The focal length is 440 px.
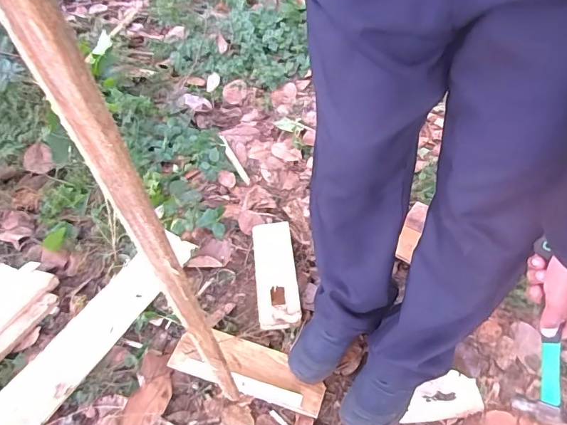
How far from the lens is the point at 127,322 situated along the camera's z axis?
965 mm

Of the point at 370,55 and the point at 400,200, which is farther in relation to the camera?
the point at 400,200

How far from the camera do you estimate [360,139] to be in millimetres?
551

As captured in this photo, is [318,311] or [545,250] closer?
[545,250]

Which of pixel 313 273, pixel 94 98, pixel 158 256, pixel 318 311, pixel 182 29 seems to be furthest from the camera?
pixel 182 29

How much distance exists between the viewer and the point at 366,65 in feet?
1.655

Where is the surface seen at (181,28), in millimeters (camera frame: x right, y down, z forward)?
(-438, -792, 1975)

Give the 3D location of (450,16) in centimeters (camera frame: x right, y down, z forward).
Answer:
(15.8, -18.4, 41.7)

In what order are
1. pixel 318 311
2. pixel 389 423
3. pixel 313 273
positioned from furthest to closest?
pixel 313 273 > pixel 318 311 > pixel 389 423

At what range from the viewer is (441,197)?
561 millimetres

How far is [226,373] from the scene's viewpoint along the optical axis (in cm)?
62.6

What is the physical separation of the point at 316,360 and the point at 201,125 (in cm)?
96.2

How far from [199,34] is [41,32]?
1.764m

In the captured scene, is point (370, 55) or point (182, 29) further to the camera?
point (182, 29)

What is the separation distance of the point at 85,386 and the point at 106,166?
0.733m

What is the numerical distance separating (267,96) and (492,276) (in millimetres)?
1165

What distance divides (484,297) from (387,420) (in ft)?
1.079

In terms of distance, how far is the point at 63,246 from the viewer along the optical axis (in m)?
1.108

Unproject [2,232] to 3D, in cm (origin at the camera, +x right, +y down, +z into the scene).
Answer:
(-72.8, 5.5, 117.5)

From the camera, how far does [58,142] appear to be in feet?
4.463

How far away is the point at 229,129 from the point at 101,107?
48.98 inches

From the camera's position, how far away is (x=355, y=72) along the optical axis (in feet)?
1.687

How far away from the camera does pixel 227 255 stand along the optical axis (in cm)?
111.3
